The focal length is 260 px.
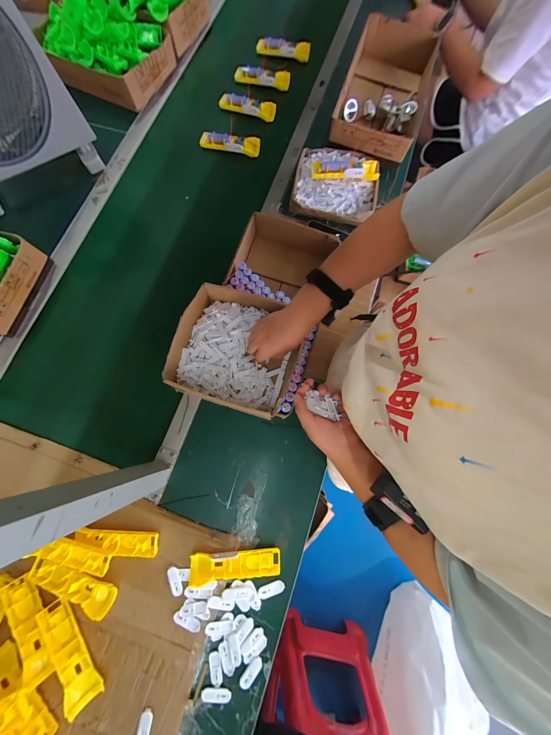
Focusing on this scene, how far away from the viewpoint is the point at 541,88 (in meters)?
0.738

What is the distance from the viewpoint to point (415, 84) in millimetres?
742

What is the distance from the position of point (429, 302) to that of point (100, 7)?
123.4 cm

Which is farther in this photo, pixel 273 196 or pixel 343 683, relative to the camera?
pixel 343 683

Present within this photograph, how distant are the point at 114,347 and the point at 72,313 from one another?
14.0cm

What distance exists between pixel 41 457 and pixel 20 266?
1.327ft

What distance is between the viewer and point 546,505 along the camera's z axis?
0.501 ft

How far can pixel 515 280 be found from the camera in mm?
176

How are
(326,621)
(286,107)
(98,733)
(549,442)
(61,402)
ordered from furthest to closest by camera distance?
(326,621) > (286,107) > (61,402) > (98,733) > (549,442)

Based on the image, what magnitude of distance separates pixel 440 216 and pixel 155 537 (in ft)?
2.163

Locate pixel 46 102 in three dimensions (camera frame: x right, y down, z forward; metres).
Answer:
(-0.507, -0.587, 0.573)

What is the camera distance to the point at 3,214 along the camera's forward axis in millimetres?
671

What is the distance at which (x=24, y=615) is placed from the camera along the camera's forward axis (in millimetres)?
441

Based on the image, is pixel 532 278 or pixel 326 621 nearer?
pixel 532 278

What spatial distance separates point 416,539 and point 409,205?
39.0 centimetres

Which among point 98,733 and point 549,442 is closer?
point 549,442

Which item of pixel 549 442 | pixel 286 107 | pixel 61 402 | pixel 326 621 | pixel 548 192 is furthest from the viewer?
pixel 326 621

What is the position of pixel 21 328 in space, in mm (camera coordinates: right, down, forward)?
(-584, -90, 593)

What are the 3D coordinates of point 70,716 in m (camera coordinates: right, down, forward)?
(-0.326, 0.555, 0.407)

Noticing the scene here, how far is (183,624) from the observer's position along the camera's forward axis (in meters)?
0.458

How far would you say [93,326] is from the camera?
0.768 metres

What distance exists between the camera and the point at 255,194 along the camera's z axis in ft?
2.516

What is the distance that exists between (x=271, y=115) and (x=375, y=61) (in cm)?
35.6
